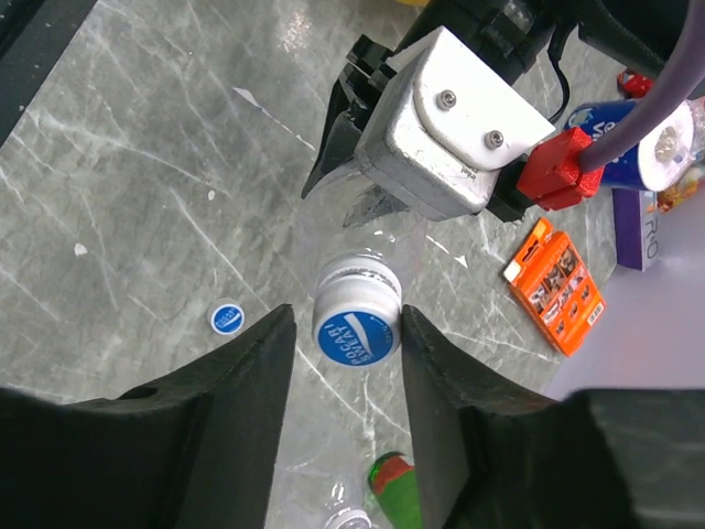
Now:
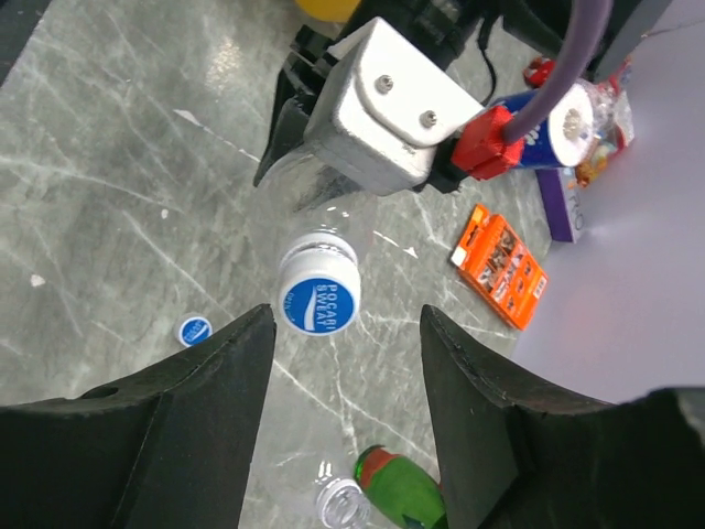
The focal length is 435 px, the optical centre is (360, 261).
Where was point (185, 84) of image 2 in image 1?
[248, 61]
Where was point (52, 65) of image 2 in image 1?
[116, 31]
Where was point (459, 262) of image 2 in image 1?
[512, 278]
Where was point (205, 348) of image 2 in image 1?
on the gripper
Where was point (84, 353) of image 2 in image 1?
[117, 325]
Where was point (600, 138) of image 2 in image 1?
[695, 160]
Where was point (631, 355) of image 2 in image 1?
hidden
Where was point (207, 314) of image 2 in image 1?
[242, 302]
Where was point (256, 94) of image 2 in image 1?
[320, 77]
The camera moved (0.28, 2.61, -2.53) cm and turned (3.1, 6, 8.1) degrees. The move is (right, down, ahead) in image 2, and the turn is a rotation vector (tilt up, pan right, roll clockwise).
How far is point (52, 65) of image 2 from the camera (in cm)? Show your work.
Match in image 1: (116, 31)
Lens distortion: small
With the camera's turn undone = (116, 31) rotated by (-3.1, -6, -8.1) degrees = (29, 86)
Shift in x = 29 - 52 = -23 px
Pixels from centre = 29 - 360 = -331 px
Depth = (focal length * move right - pixels from centre * move ahead) / shift = (435 * 0.28 - (-331) * (-2.53)) / (-23) = (121.8 - 837.43) / (-23) = -715.63 / (-23) = 31.1 cm
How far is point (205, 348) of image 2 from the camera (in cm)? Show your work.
Match in image 1: it moves with the camera, so can't triangulate
Depth by eye: about 10.2 cm
